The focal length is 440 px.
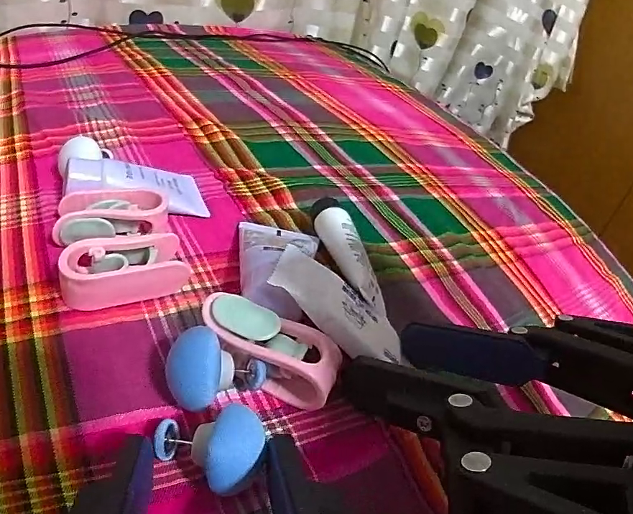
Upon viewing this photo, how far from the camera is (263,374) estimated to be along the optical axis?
13.6 centimetres

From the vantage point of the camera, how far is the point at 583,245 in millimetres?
353

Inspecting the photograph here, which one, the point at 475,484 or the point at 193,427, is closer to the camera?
the point at 475,484

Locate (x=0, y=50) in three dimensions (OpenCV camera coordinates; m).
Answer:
(-0.315, -0.244, 0.352)

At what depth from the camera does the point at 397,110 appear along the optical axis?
439 mm

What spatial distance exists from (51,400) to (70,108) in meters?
0.23

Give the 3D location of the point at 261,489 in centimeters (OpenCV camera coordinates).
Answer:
(-1.4, 6.8, 11.8)

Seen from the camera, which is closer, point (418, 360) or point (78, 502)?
point (78, 502)

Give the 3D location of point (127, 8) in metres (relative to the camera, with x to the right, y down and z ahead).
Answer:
(-0.220, -0.338, 0.479)

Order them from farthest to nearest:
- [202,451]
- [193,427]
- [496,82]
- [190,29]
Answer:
1. [496,82]
2. [190,29]
3. [193,427]
4. [202,451]

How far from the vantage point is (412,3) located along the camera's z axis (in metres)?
0.72

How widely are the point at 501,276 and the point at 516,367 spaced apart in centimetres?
11.9

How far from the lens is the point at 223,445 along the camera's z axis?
0.10 metres

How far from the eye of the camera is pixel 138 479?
0.09 m

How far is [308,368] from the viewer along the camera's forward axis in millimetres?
133

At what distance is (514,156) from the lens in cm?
106.8

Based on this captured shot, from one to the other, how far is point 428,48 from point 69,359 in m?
0.88

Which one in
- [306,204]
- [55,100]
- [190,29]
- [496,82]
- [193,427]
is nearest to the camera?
[193,427]

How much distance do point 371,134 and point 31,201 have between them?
0.851 ft

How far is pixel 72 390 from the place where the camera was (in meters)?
0.12

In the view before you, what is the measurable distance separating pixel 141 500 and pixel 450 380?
0.299 feet

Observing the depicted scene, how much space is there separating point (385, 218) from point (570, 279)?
15.7 centimetres
